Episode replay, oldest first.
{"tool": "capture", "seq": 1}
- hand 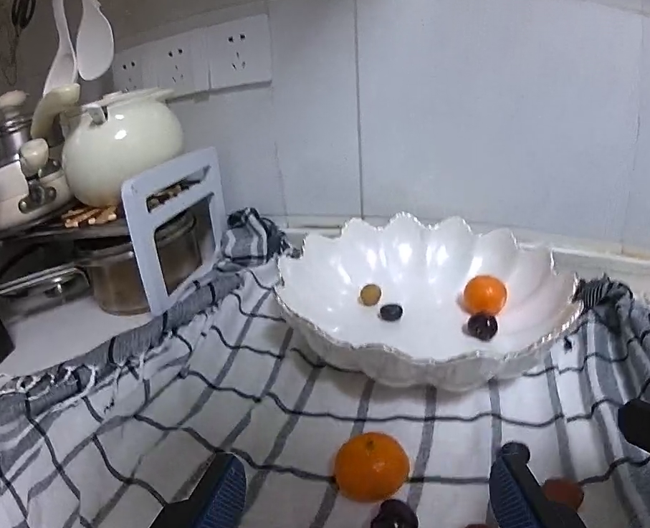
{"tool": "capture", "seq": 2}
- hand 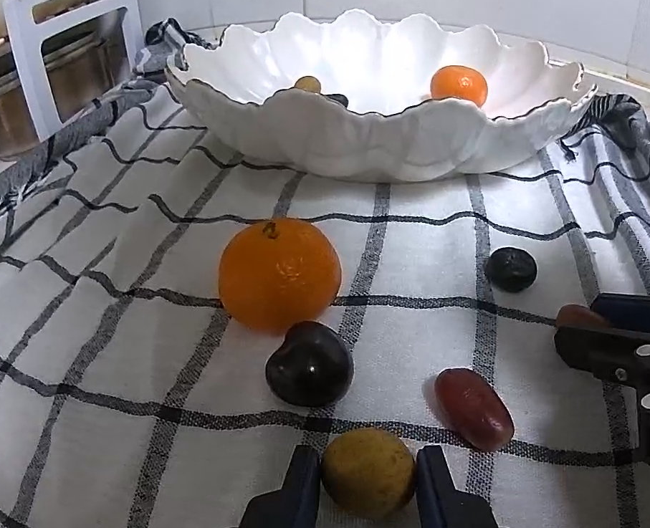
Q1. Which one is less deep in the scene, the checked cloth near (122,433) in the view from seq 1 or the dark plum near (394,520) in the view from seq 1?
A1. The dark plum.

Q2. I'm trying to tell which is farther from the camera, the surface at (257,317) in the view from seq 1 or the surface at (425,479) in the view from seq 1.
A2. The surface at (257,317) in the view from seq 1.

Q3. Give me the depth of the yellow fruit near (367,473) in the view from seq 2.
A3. 10.4 cm.

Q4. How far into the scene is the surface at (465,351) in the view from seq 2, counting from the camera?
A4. 16.1 cm.

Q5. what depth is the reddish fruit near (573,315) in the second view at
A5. 15.7 cm.

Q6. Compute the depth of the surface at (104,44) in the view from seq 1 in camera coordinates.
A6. 45.2 cm.

